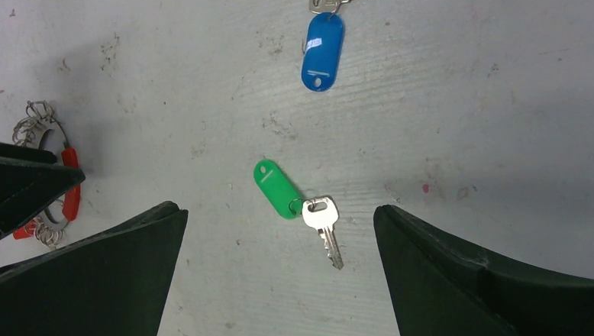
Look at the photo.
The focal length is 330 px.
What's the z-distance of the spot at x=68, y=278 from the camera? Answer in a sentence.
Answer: The z-distance from the camera to the spot at x=68, y=278 is 6.7 centimetres.
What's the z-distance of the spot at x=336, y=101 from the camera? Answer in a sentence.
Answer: The z-distance from the camera to the spot at x=336, y=101 is 21.8 centimetres.
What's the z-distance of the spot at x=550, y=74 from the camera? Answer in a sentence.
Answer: The z-distance from the camera to the spot at x=550, y=74 is 17.2 centimetres.
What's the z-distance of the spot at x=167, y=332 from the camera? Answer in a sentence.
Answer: The z-distance from the camera to the spot at x=167, y=332 is 32.5 centimetres.
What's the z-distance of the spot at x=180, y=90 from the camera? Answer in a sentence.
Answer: The z-distance from the camera to the spot at x=180, y=90 is 26.6 centimetres.
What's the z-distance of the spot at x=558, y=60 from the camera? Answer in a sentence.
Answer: The z-distance from the camera to the spot at x=558, y=60 is 17.0 centimetres.
